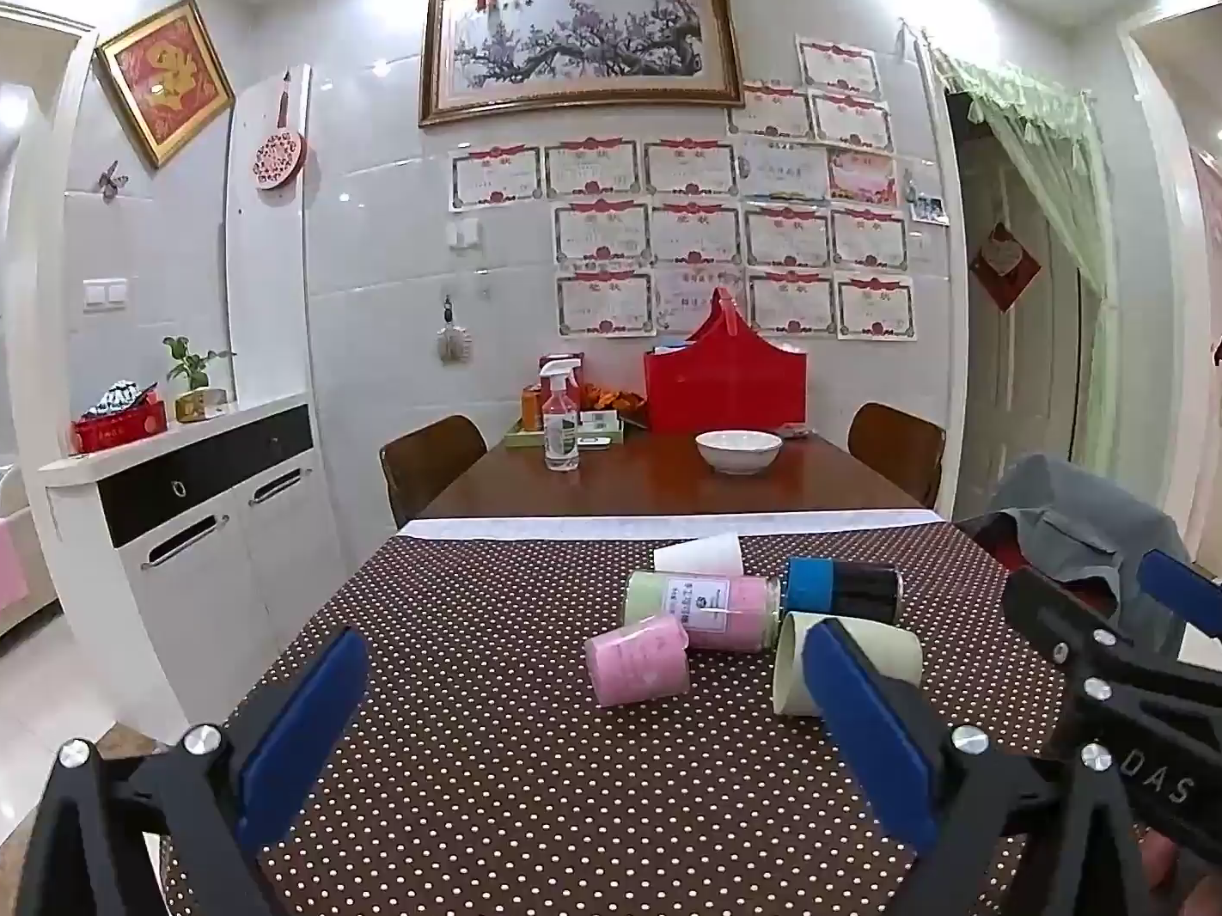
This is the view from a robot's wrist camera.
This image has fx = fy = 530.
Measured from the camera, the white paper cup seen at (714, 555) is 20 inches away.
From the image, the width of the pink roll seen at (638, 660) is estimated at 3 inches.
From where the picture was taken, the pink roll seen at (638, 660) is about 14 inches away.
